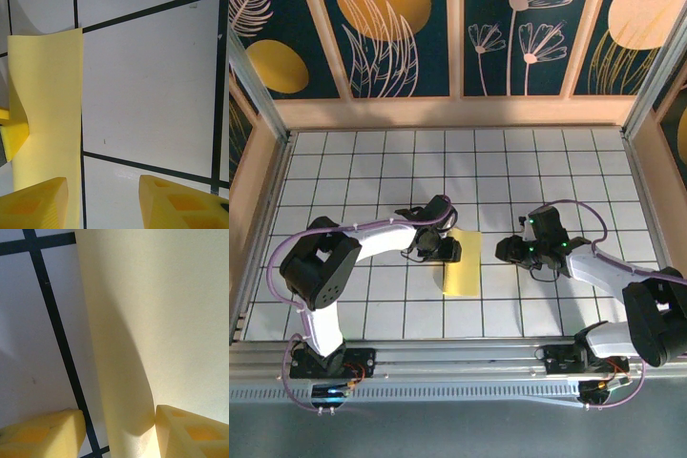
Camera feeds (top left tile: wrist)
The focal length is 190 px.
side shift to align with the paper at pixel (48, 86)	5cm left
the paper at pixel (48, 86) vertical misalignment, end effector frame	2cm up
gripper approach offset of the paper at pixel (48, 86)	11cm
